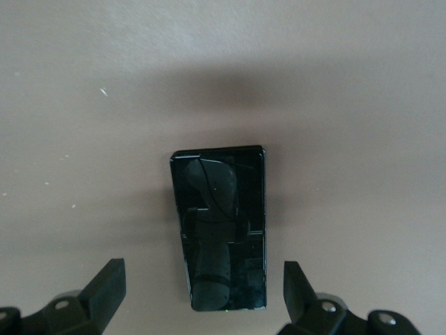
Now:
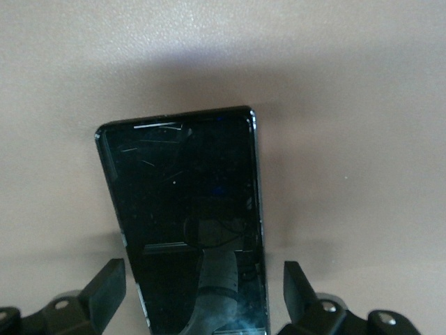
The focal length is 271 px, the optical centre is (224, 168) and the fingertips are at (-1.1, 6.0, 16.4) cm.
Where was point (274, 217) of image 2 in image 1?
[270, 206]
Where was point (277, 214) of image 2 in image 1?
[273, 206]
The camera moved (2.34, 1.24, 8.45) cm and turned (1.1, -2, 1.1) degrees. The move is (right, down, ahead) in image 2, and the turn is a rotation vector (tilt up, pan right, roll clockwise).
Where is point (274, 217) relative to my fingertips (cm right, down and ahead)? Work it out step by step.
Match in image 1: (270, 206)
Lens distortion: small, but the point shifts too little to triangulate reliably
Depth by eye ≈ 14.6 cm
Right of the camera = (x - centre x) × depth / focal length = (274 - 224) × 14.6 / 271 = 2.7 cm
Down from the camera = (y - centre y) × depth / focal length = (217 - 168) × 14.6 / 271 = 2.6 cm
Offset = (right, down, depth) - fingertips = (2.7, 2.6, 14.6) - (-1.1, 6.0, 16.4) = (3.8, -3.4, -1.8) cm
Between the fingers? no
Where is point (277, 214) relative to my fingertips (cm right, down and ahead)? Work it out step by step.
Match in image 1: (273, 206)
Lens distortion: small
Without the rotation = (273, 206) rotated by (-1.1, 2, -1.1) degrees = (284, 211)
Parallax in x = 284 - 277 = 7 px, too small to triangulate
Depth by eye ≈ 14.6 cm
Right of the camera = (x - centre x) × depth / focal length = (277 - 224) × 14.6 / 271 = 2.9 cm
Down from the camera = (y - centre y) × depth / focal length = (214 - 168) × 14.6 / 271 = 2.5 cm
Offset = (right, down, depth) - fingertips = (2.9, 2.5, 14.6) - (-1.1, 6.0, 16.4) = (4.0, -3.5, -1.8) cm
Between the fingers? no
